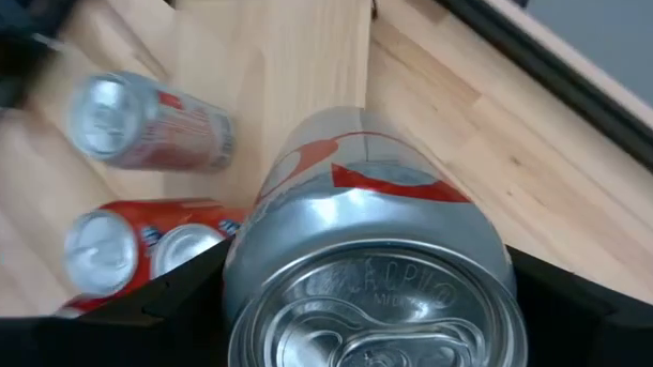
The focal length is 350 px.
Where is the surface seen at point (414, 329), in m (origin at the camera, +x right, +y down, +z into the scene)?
(0.017, 0.028, 0.067)

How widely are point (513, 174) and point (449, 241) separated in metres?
0.29

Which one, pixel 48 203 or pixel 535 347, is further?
pixel 48 203

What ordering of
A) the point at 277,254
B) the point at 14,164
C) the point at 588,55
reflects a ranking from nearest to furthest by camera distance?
the point at 277,254
the point at 588,55
the point at 14,164

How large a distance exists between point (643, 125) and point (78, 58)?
0.59m

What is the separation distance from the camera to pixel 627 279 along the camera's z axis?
0.972ft

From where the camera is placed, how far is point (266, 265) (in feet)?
0.22

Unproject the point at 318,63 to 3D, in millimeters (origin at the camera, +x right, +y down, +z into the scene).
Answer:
(-7, -108, 311)

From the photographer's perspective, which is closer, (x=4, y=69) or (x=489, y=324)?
(x=489, y=324)

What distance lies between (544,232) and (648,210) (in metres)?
0.08

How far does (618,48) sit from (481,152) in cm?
15.8

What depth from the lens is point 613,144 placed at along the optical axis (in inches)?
11.78

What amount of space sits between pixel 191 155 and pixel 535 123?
30.0 centimetres

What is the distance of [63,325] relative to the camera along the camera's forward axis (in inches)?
1.56

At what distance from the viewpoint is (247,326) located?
6.7 centimetres

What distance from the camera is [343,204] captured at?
6.7 cm

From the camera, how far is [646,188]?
29.4 centimetres

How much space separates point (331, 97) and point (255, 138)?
0.08m

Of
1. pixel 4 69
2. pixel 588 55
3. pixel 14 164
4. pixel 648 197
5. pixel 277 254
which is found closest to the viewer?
pixel 277 254

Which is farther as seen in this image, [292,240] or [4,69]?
[4,69]

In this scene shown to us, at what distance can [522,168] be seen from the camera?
315mm

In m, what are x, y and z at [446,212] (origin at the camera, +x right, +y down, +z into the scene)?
(0.024, 0.006, 0.069)

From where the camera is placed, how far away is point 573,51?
11.86 inches
